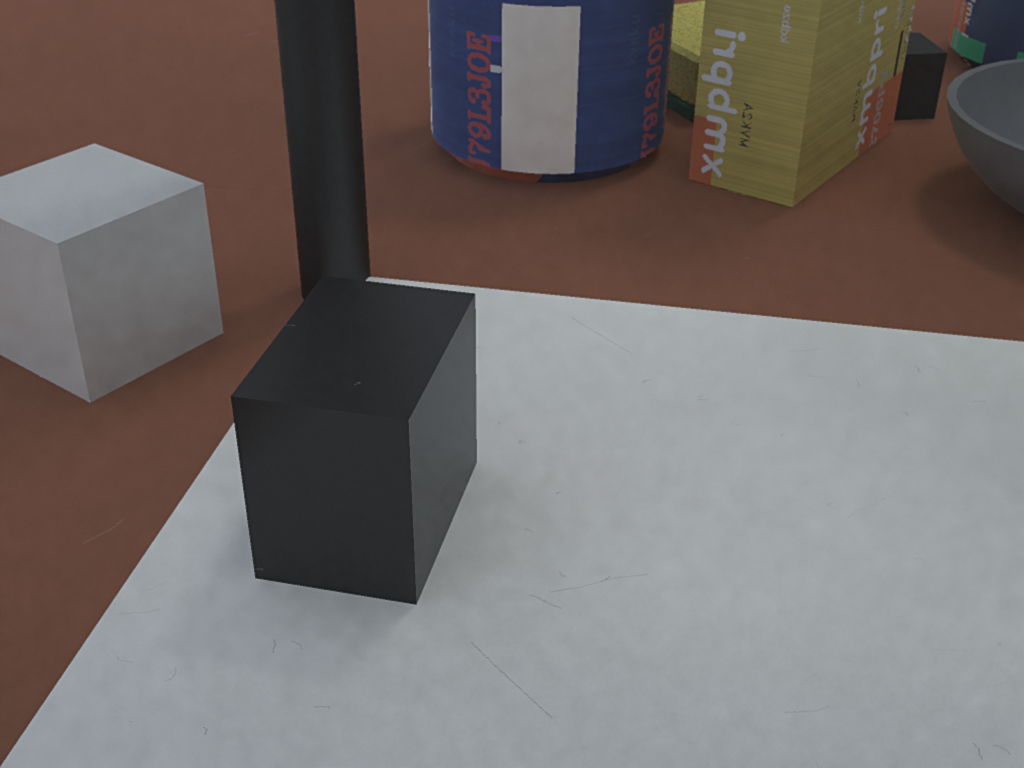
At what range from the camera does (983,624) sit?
24.3 centimetres

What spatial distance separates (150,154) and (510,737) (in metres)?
0.31

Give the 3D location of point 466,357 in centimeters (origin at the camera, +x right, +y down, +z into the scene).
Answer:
(-1.0, -0.6, 26.2)

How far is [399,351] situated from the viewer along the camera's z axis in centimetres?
24.3

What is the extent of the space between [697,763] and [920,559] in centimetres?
7.6

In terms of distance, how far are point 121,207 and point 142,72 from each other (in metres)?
0.25

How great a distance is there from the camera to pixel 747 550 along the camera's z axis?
0.858 ft

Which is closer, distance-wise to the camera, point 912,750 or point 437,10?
point 912,750

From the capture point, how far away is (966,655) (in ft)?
0.78

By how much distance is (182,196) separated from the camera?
0.32m

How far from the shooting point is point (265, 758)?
8.42 inches

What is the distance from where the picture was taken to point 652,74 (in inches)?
16.92

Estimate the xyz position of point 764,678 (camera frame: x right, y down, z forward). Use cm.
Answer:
(4.7, 5.5, 23.1)

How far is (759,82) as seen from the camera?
40.8cm

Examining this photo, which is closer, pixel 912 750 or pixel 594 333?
pixel 912 750

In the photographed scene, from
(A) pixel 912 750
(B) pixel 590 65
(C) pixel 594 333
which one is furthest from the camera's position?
(B) pixel 590 65

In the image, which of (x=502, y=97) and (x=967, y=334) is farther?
(x=502, y=97)

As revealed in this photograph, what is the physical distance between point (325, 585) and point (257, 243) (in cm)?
17.5

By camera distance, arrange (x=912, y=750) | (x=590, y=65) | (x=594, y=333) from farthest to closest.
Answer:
(x=590, y=65) → (x=594, y=333) → (x=912, y=750)

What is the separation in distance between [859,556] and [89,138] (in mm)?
339

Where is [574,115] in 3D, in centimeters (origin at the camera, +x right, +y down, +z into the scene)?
(2.1, -9.1, 42.0)

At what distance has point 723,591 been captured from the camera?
251 mm

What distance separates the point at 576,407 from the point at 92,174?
143mm
